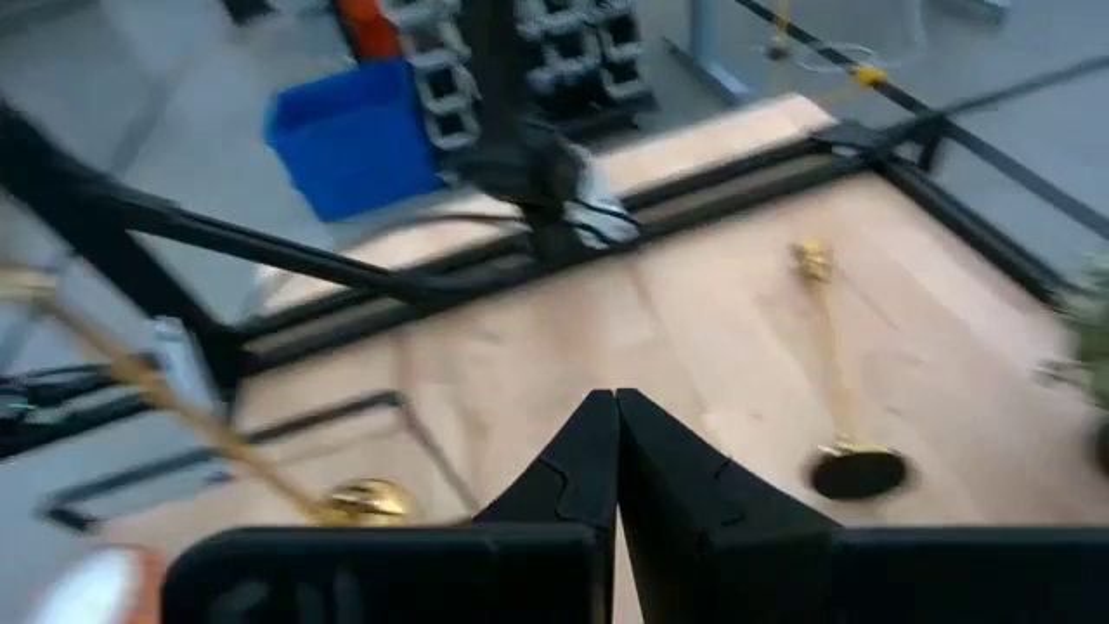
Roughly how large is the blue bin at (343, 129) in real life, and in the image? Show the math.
Physical size ≈ 52.2 cm
Edges: (283, 162), (419, 121)
Size in the image = √((419 - 283)² + (162 - 121)²) = 142 px
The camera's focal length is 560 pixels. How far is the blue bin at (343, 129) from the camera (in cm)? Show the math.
Depth = focal length × physical size / size in the image = 560 × 52.2 / 142 = 205.9 cm
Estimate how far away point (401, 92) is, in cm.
209.3
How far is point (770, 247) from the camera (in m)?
0.573
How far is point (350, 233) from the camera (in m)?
2.103
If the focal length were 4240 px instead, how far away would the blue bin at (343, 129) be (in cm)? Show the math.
Depth = focal length × physical size / size in the image = 4240 × 52.2 / 142 = 1558.6 cm
